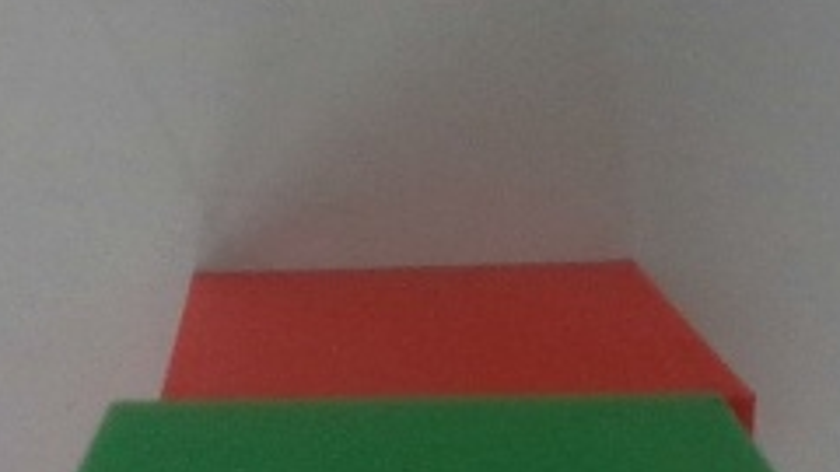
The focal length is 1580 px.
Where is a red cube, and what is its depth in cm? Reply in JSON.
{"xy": [446, 340], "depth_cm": 15.3}
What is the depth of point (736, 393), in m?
0.158
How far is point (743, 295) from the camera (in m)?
0.180
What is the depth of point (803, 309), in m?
0.181
